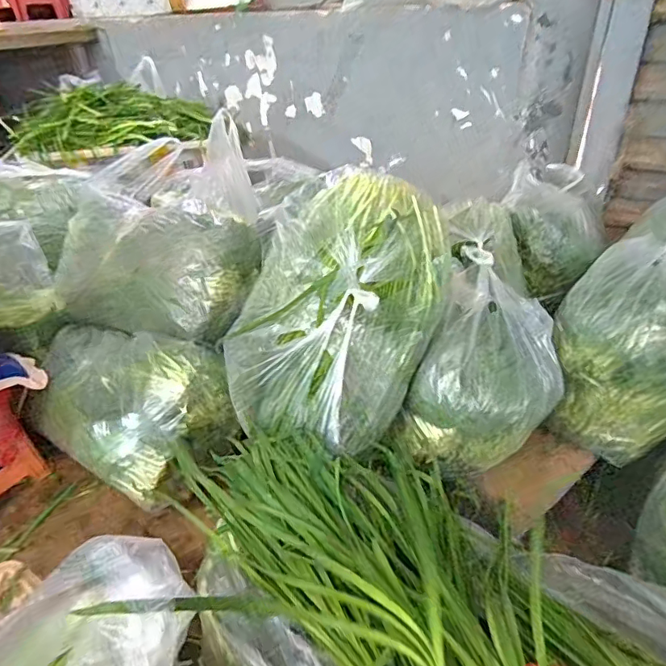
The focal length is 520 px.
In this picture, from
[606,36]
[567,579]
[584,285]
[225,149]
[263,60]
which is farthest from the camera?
[263,60]

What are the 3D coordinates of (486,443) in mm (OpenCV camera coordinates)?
(237, 170, 797)

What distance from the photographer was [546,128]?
145.5 centimetres

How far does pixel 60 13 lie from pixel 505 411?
250.7 centimetres

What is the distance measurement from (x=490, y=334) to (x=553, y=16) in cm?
99.5

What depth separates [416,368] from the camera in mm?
819

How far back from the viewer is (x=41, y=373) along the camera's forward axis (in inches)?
41.56

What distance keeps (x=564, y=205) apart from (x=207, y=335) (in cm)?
78.6

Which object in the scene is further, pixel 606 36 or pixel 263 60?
pixel 263 60

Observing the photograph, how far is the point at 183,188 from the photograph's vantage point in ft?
4.309

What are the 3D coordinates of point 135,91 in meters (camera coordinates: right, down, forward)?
(-0.608, -0.743, 1.603)

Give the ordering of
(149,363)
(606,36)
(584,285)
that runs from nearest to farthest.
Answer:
(584,285) < (149,363) < (606,36)

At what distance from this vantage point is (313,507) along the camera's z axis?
0.645 metres

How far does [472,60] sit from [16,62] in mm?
1929

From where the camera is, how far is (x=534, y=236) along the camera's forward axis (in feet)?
3.467

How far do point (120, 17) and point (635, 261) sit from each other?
2089mm

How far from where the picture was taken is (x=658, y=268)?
32.07 inches

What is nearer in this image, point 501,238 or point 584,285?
point 584,285

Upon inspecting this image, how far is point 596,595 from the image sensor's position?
1.974 ft

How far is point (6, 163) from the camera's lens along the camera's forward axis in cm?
140.5

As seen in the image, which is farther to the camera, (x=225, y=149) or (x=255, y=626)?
(x=225, y=149)

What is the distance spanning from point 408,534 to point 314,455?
17.4 cm

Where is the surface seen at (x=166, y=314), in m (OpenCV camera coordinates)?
(-0.335, -0.036, 1.036)
